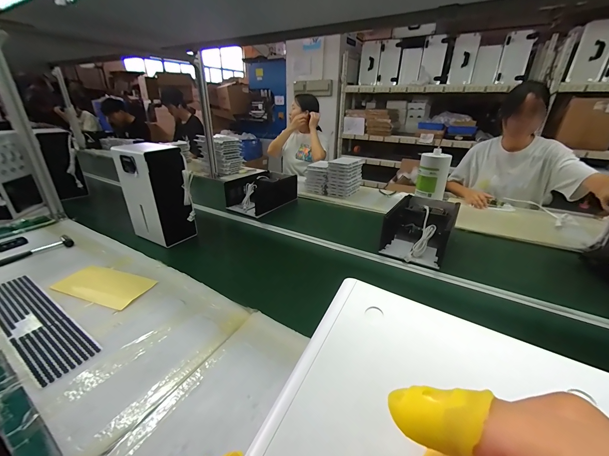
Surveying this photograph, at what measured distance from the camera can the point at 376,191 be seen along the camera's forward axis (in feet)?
5.411

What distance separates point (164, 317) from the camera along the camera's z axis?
0.680m

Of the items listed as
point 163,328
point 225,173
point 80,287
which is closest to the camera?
point 163,328

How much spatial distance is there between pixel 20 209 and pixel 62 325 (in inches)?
44.69

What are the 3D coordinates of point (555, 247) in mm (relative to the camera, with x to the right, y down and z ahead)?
(929, 73, 1005)

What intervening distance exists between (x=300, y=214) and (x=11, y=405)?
47.69 inches

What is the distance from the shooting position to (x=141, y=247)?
3.379 ft

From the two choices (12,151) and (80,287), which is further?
(12,151)

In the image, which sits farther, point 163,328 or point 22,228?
point 22,228

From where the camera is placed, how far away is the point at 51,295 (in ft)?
2.449

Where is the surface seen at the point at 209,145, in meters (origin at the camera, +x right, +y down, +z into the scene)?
(-0.651, -0.564, 1.848)

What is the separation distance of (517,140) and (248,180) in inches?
52.05

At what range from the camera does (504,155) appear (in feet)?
4.431

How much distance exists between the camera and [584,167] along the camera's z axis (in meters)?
1.135

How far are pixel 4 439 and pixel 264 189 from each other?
1.073 metres

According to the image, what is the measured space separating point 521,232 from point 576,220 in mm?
321

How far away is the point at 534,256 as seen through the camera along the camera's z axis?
107.8 cm

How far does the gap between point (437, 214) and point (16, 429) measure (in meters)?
1.214

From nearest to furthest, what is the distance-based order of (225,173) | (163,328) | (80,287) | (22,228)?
1. (163,328)
2. (80,287)
3. (22,228)
4. (225,173)

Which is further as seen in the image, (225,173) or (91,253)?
(225,173)

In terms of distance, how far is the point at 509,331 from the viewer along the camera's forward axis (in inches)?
41.86

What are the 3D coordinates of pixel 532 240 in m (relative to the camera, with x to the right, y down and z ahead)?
(0.887, 0.049, 1.059)

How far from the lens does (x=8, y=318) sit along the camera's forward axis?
2.242 feet
